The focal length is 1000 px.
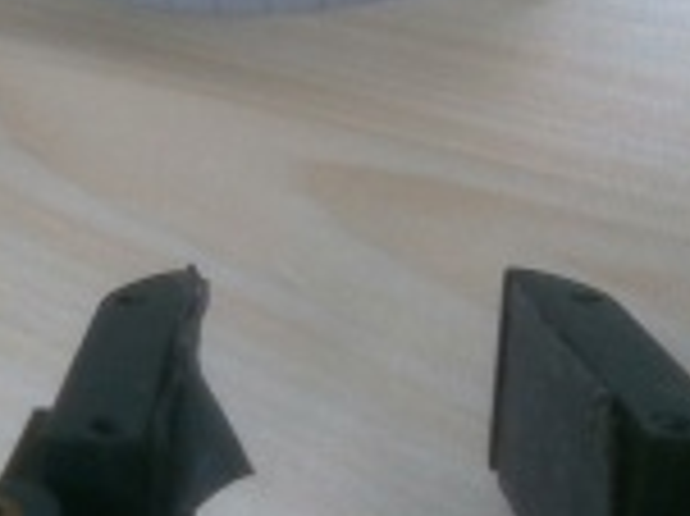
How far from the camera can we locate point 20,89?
18.4 cm

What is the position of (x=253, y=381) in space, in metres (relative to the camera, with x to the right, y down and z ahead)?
(-0.013, 0.018, 0.140)

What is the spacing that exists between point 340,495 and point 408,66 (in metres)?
0.080

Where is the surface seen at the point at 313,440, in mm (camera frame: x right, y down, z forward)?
(-5, 25, 133)

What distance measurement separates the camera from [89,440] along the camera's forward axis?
0.231 feet

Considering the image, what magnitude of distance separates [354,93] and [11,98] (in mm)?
65

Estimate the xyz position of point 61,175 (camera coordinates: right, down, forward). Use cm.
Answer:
(-4.9, -1.4, 16.9)

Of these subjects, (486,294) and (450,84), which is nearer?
(486,294)

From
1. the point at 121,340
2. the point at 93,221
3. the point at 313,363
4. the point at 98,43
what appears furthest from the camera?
the point at 98,43

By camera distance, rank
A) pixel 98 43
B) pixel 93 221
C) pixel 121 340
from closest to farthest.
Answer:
pixel 121 340, pixel 93 221, pixel 98 43

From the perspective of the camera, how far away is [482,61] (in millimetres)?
173

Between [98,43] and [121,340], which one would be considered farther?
[98,43]

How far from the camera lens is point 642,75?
166 mm

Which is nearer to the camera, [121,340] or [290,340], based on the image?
[121,340]

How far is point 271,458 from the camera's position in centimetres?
13.3

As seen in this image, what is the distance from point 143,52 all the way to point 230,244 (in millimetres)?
51

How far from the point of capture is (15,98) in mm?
183

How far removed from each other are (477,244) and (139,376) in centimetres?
8.0

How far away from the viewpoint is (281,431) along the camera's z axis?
0.135 meters

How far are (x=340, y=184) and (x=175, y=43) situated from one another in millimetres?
49

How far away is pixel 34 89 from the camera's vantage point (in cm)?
18.3

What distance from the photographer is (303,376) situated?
0.459 ft

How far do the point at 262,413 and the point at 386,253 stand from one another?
0.103 ft
